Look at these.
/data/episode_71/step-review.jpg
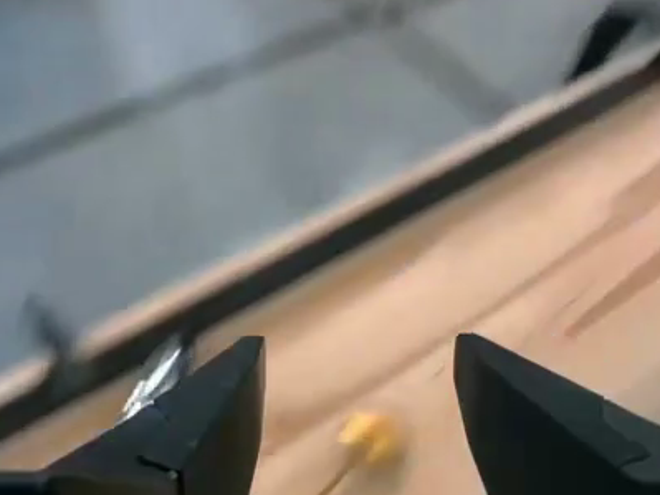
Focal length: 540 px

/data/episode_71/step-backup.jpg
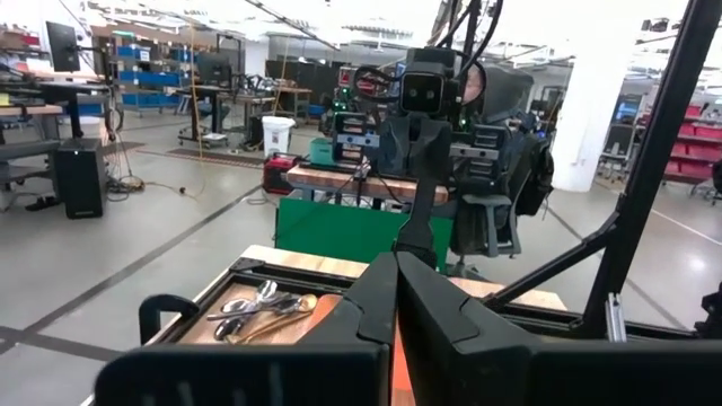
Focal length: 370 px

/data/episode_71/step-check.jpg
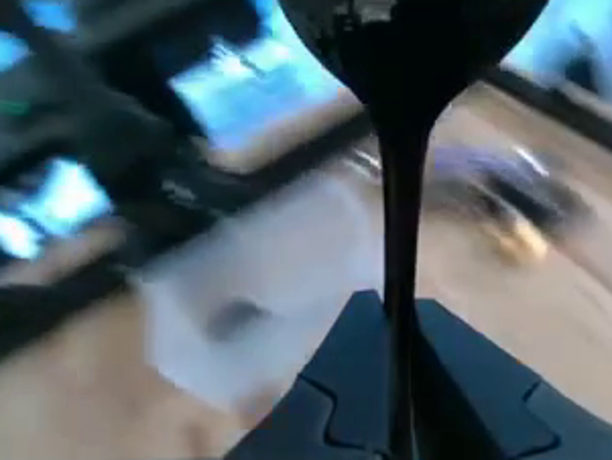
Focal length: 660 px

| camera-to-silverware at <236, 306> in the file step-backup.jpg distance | 27.1 inches |
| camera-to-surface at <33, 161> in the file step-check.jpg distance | 40.2 inches |
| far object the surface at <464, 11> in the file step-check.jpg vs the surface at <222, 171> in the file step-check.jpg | the surface at <222, 171> in the file step-check.jpg |
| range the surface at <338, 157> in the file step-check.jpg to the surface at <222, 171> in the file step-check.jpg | 5.1 inches |
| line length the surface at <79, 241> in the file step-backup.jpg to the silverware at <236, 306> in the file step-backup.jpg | 108.5 inches |
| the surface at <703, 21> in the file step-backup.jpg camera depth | 20.9 inches |
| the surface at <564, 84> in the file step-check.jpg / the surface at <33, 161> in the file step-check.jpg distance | 30.6 inches |
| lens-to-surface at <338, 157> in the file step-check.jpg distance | 27.5 inches |
